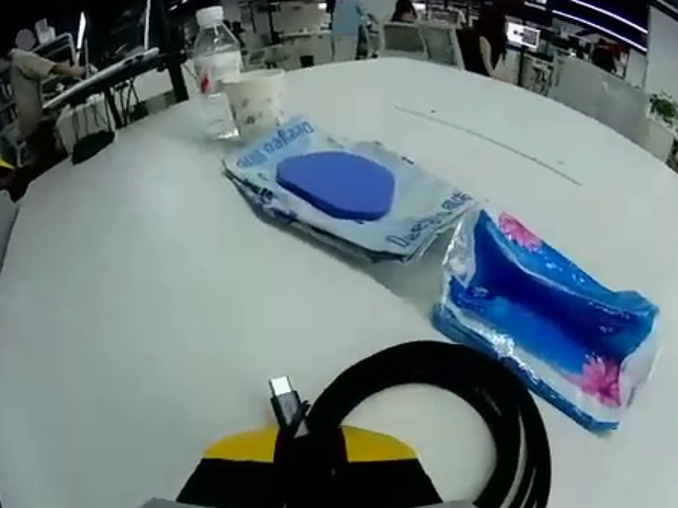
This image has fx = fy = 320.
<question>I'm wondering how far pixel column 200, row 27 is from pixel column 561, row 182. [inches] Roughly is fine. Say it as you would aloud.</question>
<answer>Eighteen inches</answer>
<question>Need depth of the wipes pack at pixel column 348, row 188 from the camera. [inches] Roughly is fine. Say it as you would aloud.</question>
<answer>Nine inches</answer>
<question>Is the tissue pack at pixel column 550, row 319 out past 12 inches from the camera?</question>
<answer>No</answer>
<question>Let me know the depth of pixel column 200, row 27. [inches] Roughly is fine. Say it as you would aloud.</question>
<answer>Eleven inches</answer>
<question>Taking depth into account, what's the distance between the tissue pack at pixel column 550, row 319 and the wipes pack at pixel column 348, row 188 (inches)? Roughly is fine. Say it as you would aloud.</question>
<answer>Six inches</answer>
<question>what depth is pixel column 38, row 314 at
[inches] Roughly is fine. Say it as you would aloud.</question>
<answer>Six inches</answer>
